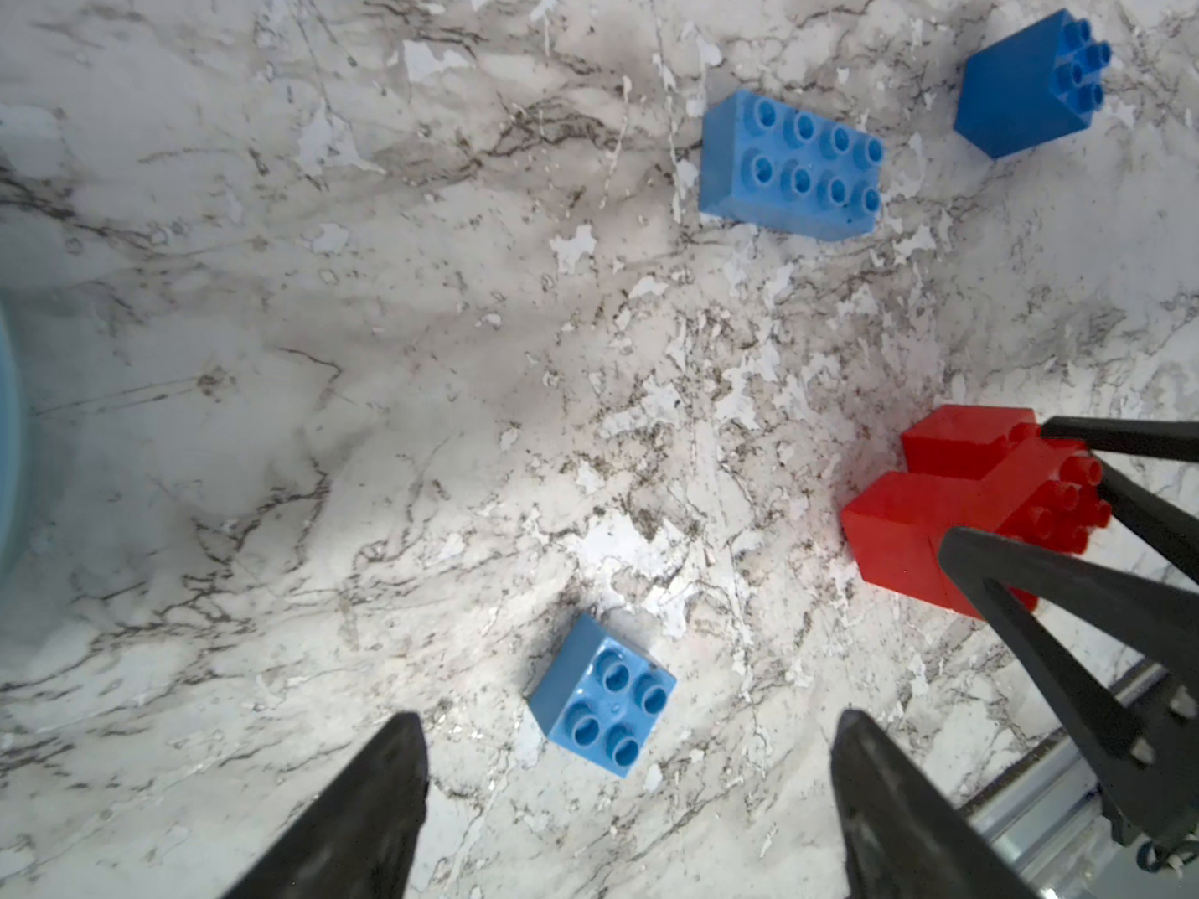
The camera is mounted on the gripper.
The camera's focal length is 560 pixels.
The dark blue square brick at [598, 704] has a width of 0.036 meters.
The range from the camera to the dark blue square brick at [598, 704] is 0.171 meters.
